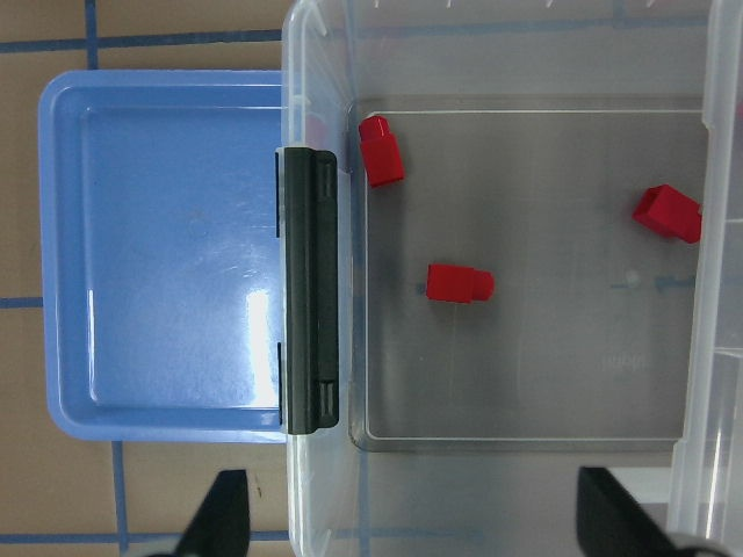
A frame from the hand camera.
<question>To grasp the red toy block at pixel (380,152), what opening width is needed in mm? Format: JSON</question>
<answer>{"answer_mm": 32}</answer>
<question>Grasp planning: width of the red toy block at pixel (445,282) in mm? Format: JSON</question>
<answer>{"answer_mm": 32}</answer>
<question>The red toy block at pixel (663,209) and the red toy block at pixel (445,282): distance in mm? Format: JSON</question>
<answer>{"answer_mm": 201}</answer>
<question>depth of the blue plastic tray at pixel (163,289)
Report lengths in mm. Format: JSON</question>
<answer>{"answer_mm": 512}</answer>
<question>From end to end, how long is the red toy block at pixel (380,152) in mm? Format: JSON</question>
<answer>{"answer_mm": 58}</answer>
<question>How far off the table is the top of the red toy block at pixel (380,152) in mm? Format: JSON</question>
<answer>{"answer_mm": 39}</answer>
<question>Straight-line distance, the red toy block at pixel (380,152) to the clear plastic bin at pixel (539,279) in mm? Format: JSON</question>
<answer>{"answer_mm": 186}</answer>
